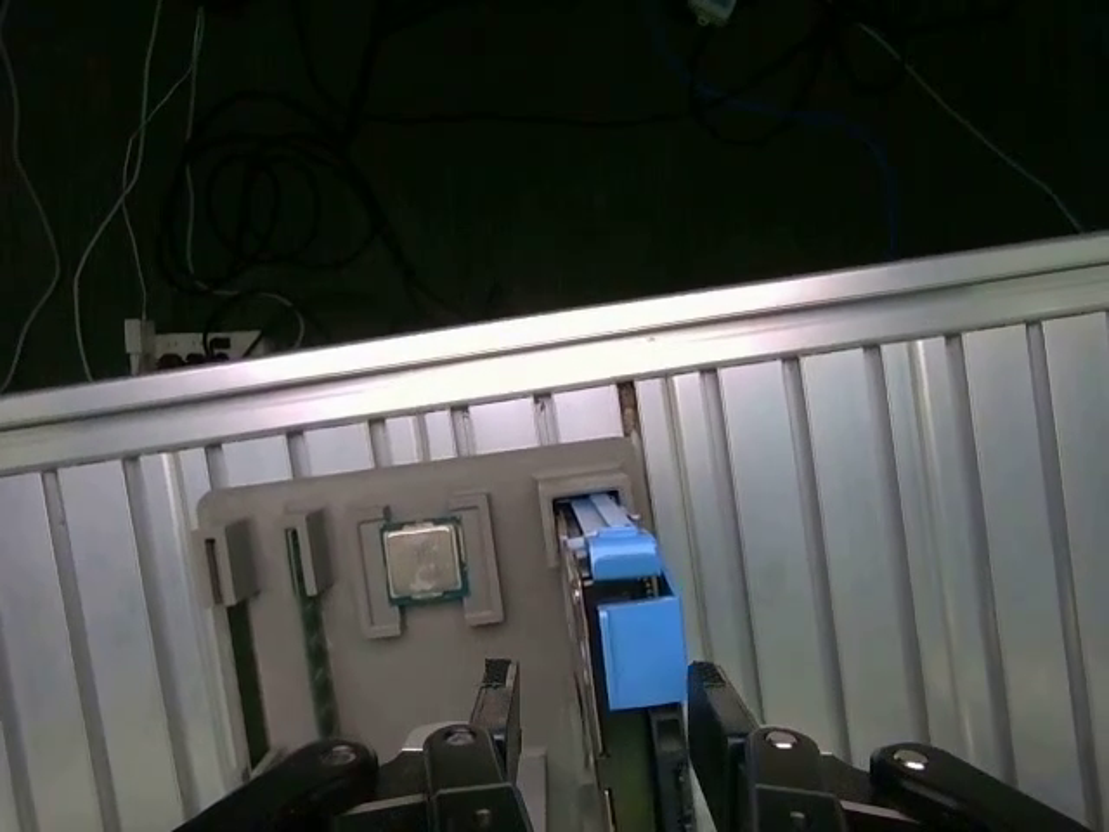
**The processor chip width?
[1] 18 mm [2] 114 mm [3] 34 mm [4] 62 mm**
3

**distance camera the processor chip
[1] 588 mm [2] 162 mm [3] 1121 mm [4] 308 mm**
4

